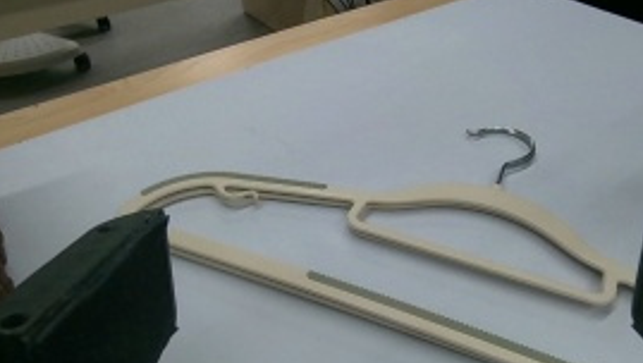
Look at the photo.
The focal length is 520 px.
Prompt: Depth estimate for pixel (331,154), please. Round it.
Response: 0.38 m.

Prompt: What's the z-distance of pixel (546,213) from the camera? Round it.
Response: 0.31 m.

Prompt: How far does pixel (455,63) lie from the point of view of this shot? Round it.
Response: 0.49 m.

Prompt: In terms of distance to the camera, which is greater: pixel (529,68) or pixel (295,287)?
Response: Pixel (529,68).

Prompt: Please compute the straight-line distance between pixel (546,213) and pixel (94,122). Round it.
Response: 0.35 m.

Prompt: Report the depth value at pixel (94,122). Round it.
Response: 0.43 m.

